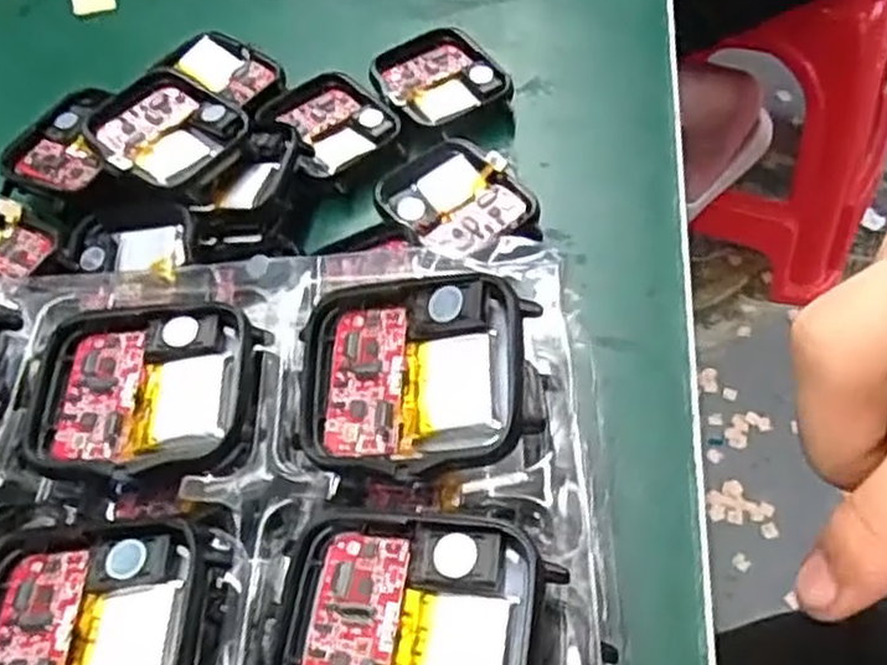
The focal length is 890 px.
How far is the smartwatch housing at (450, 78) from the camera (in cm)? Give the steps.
Edge pixels: (384, 100), (490, 57)
True span ≈ 3.8 cm
Span in pixels = √((490 − 384)² + (100 − 57)²) = 114 px
Distance from the camera = focal length × true span ÷ span in pixels = 890 × 3.8 ÷ 114 = 29.7 cm
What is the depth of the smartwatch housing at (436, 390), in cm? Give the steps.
Edge pixels: (300, 397), (539, 397)
True span ≈ 4.5 cm
Span in pixels = 539 − 300 = 239 px
Distance from the camera = focal length × true span ÷ span in pixels = 890 × 4.5 ÷ 239 = 16.8 cm
